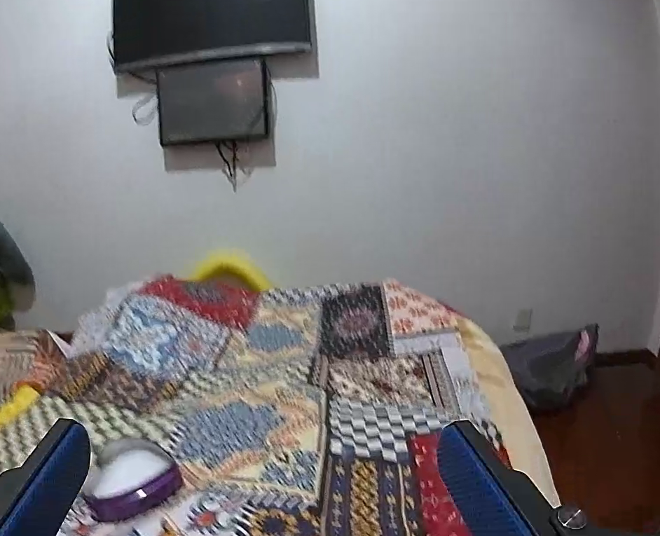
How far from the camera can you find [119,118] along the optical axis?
1.457m

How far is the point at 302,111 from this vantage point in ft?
4.881

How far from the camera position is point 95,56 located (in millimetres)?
1384

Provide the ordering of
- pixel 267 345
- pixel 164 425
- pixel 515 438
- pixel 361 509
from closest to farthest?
1. pixel 361 509
2. pixel 164 425
3. pixel 515 438
4. pixel 267 345

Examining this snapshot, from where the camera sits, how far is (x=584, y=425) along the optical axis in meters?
1.395

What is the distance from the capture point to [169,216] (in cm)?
156.4

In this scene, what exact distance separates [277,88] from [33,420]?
4.404 feet

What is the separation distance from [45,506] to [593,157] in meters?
1.975

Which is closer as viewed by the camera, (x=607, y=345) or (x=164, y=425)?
(x=164, y=425)

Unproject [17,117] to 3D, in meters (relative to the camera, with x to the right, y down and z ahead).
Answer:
(-1.288, -0.689, 1.410)

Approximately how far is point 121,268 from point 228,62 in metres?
0.908

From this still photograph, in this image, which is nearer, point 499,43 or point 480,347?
point 480,347

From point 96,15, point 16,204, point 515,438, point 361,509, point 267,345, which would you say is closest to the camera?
point 361,509

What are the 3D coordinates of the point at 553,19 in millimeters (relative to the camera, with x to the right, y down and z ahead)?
(963, -1029, 1406)

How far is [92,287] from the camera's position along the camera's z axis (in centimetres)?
161.4

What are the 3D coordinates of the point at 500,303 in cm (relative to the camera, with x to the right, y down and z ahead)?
(71.4, 13.1, 170.0)

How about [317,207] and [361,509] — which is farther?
[317,207]

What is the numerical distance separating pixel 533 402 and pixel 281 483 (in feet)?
4.491

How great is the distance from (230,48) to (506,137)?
1.061m

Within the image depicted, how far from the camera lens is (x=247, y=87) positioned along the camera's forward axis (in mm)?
1391

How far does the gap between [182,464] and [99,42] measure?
1.648m

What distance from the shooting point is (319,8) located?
4.564 ft

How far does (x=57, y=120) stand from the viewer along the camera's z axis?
143.5 cm
